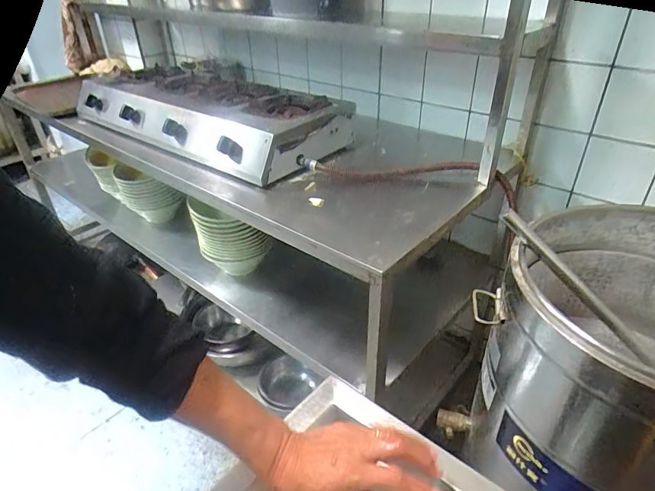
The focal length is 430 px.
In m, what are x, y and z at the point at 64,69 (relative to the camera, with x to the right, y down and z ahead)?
(-1.272, -0.850, 2.089)

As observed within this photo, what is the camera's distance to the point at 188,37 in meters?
1.934

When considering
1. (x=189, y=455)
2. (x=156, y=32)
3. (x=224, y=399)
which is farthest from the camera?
(x=156, y=32)

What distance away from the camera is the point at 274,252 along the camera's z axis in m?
1.196

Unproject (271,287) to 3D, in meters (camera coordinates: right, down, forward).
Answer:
(-0.160, 0.120, 1.223)

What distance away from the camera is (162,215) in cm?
152.4

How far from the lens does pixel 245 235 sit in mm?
1151

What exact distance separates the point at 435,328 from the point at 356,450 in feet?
2.379

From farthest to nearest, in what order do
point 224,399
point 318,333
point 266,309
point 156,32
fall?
point 156,32
point 266,309
point 318,333
point 224,399

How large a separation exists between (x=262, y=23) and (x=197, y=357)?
4.980 feet

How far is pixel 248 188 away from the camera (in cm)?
100.9

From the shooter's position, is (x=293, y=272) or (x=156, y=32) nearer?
(x=293, y=272)

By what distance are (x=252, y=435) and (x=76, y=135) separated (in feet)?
4.821

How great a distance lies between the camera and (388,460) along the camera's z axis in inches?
15.01

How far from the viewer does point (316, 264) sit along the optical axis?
44.44 inches

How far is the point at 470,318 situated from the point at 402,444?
1.122 metres

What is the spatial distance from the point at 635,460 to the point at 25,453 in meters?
1.700

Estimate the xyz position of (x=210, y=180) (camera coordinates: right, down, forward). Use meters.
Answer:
(-0.294, -0.164, 1.090)

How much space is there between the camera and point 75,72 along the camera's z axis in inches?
81.88

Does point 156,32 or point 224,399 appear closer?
point 224,399

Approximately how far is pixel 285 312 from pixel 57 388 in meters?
0.995

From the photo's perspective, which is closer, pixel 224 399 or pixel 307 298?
pixel 224 399

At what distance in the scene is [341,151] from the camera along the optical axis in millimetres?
1213
